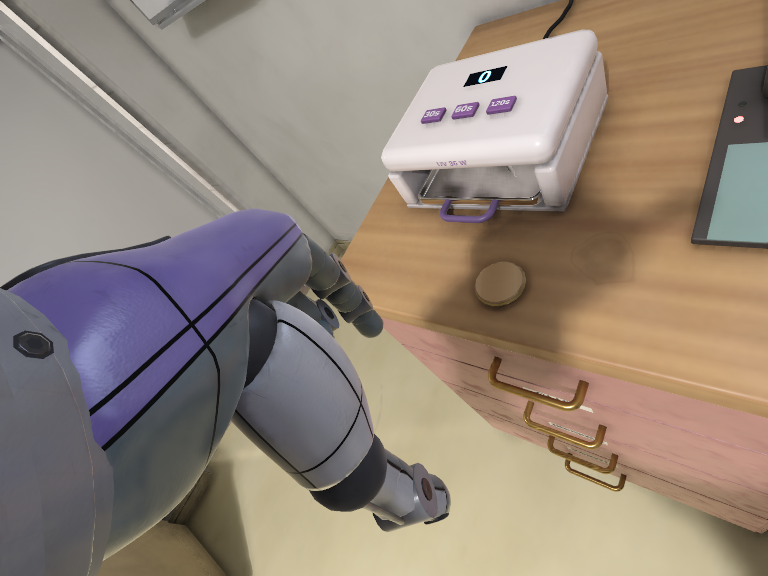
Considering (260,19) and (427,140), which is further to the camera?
(260,19)

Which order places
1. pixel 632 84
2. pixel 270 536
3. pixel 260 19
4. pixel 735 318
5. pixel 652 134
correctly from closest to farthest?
pixel 735 318
pixel 652 134
pixel 632 84
pixel 260 19
pixel 270 536

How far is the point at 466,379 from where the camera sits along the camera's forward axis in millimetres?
686

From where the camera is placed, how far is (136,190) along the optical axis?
1342 millimetres

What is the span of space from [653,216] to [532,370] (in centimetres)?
21.4

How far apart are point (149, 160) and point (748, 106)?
1.506 meters

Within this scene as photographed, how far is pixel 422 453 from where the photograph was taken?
1185 millimetres

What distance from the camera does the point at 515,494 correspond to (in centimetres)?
100.9

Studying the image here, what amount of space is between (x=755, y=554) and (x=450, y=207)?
0.898m

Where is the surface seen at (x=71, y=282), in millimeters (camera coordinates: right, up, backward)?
(-48, 1, -62)

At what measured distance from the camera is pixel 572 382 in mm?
456

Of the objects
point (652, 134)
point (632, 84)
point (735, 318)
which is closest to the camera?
point (735, 318)

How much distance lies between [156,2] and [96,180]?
0.559 meters

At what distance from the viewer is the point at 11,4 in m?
1.035

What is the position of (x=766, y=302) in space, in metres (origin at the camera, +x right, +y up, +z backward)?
(0.265, -0.010, -0.280)

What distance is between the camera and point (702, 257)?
31.6 cm

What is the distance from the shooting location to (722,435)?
393 mm

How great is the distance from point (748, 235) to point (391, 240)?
1.112 ft

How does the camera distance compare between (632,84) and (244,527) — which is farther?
(244,527)

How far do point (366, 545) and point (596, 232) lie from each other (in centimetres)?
110.4

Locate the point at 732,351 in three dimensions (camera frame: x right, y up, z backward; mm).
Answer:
(237, -43, -275)

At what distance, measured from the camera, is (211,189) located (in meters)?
2.036
